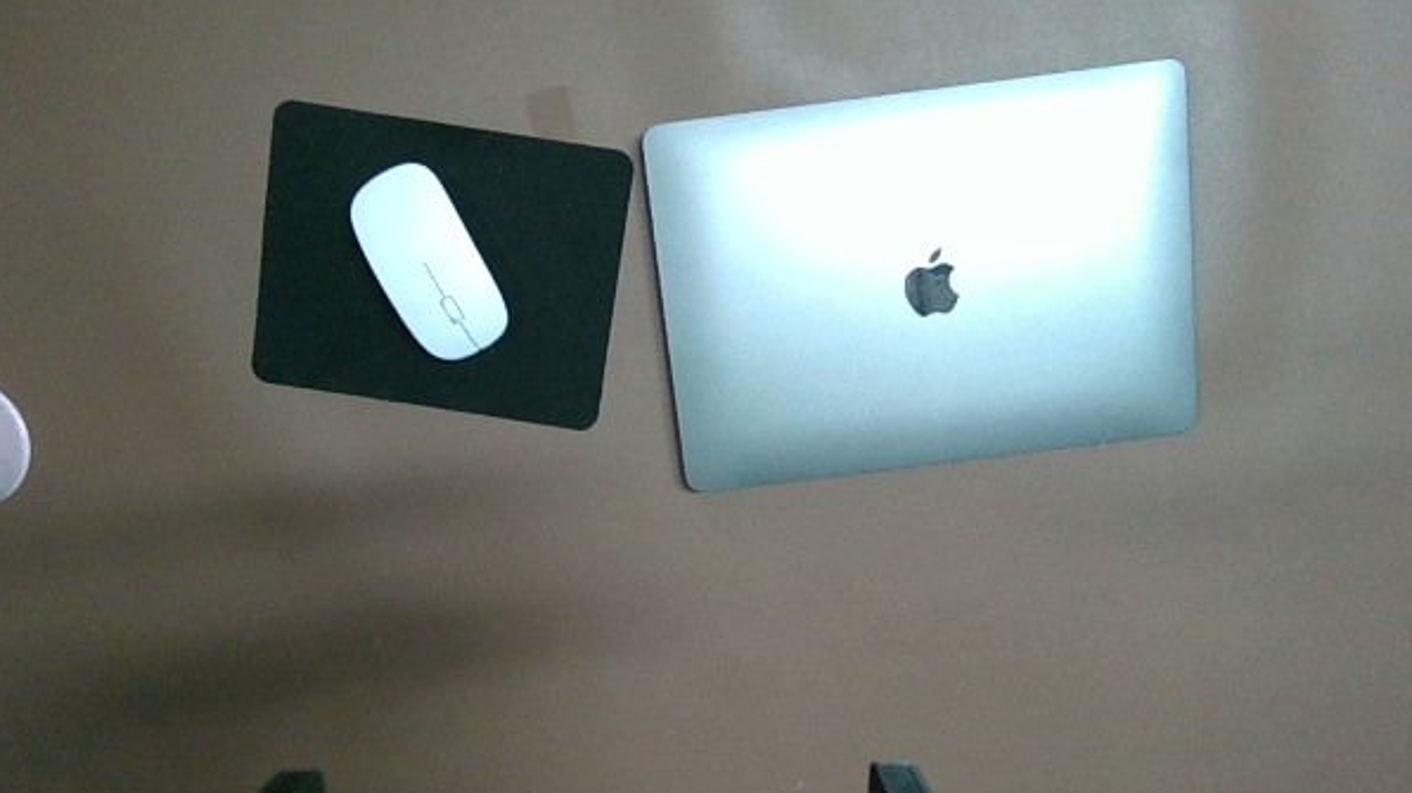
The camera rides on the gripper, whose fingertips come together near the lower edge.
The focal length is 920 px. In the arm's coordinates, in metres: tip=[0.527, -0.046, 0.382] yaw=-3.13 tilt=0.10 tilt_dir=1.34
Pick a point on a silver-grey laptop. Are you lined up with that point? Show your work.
Silver-grey laptop: pixel (941, 275)
Going straight down, the gripper lands at: (659, 427)
Error right in the picture ≈ 0.162 m
Error up in the picture ≈ 0.086 m
Picture right, in the arm's axes = (cos(yaw), sin(yaw)) = (cos(-3.13), sin(-3.13)) = (-1.000, -0.012)
Picture up, in the arm's axes = (-sin(yaw), cos(yaw)) = (0.012, -1.000)
Move = error right × picture right + error up × picture up = 0.162 × (-1.000, -0.012) + 0.086 × (0.012, -1.000) = (-0.161, -0.088) m
New position = tip + move = (0.527, -0.046) + (-0.161, -0.088) = (0.366, -0.134) m
Distance to move = √((-0.161)² + (-0.088)²) = 0.183 m
Lined up (within 0.02 m)? 0.183 ≥ 0.02, so no
